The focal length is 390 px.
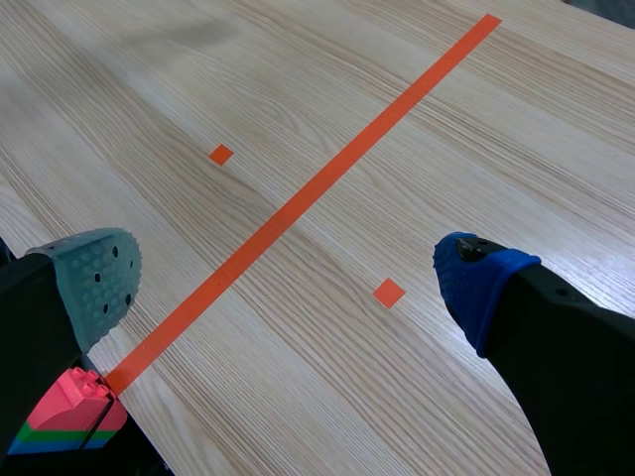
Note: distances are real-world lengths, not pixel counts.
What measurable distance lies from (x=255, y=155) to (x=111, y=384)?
0.801 feet

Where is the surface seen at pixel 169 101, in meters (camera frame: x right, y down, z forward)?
(-0.175, -0.153, 0.436)

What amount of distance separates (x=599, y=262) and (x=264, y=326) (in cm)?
28.5

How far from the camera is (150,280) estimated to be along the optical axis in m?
0.351

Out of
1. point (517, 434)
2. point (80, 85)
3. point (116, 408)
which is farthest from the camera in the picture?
point (80, 85)

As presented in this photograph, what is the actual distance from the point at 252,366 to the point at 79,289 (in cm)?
23.8

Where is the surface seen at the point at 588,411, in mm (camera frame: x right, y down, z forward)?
(46, 30, 66)

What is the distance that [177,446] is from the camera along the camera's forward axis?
0.965 feet

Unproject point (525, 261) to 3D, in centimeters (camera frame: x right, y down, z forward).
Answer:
(4.5, 0.6, 8.6)

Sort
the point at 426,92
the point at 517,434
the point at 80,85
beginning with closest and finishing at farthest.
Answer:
the point at 517,434
the point at 426,92
the point at 80,85

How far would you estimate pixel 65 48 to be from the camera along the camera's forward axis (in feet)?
1.614

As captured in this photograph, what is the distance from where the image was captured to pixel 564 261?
323mm

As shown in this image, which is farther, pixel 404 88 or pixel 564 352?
pixel 404 88

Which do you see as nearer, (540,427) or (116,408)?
(540,427)

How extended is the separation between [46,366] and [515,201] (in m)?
0.358

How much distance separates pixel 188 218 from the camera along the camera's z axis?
1.225 feet

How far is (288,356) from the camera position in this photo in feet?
1.029

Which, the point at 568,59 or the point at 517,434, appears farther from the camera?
the point at 568,59

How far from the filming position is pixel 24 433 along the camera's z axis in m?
0.260

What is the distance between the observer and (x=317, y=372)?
30.6 cm

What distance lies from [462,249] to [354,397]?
0.232 m

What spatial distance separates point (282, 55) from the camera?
44.9 centimetres

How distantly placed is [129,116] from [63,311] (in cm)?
40.9
